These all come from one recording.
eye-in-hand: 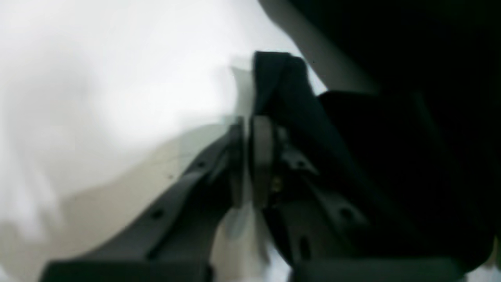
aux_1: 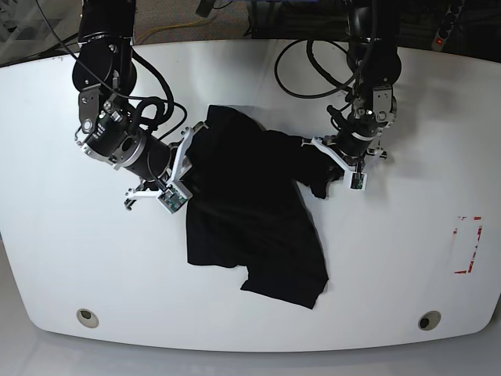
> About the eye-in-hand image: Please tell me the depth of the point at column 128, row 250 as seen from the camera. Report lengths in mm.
50
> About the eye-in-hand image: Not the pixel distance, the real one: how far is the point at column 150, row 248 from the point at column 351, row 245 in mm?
49
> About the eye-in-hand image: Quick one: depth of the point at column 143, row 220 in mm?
59
